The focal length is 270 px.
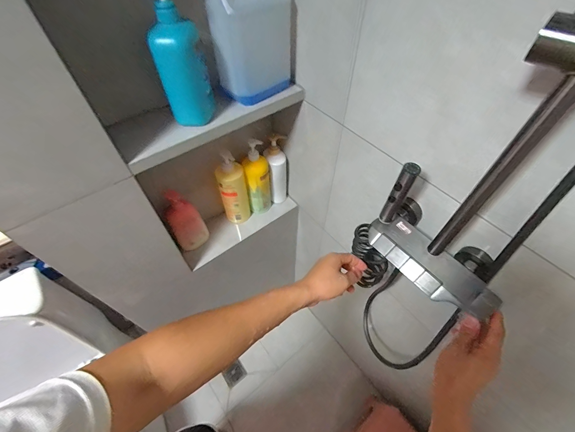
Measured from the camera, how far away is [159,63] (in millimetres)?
472

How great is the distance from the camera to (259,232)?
93.4 centimetres

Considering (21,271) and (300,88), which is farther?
(21,271)

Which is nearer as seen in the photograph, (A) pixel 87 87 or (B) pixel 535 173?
(B) pixel 535 173

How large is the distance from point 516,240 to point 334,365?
1159 mm

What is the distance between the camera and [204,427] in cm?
84.5

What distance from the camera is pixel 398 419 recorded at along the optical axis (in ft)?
3.162

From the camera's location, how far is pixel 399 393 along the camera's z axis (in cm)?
118.6

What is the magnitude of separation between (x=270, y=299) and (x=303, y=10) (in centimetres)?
57.4

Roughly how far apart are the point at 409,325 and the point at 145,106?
962 millimetres

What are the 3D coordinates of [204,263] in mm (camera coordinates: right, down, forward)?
(-255, 145, 843)

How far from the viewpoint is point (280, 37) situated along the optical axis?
0.591 meters

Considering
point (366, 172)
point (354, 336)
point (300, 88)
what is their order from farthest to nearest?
point (354, 336) → point (366, 172) → point (300, 88)

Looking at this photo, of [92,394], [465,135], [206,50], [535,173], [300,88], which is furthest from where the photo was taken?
[300,88]

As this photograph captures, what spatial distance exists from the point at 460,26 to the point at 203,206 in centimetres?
72.9

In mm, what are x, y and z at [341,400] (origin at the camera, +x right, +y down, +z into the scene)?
(248, 852, 1263)

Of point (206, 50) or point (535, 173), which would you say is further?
point (206, 50)

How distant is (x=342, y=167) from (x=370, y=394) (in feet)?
3.516

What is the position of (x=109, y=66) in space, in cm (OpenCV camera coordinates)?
(-27.7, -23.3, 42.7)

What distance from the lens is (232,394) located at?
128.9 centimetres

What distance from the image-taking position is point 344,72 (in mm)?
552

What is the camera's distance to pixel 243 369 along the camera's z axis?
1.352 metres

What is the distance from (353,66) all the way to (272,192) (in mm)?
522
